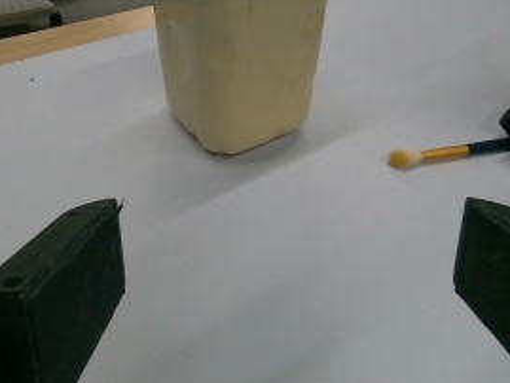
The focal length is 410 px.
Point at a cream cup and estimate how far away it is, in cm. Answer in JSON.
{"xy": [241, 52], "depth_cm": 21.2}
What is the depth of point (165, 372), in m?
0.175
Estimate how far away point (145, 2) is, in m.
1.868
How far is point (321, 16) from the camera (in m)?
0.228
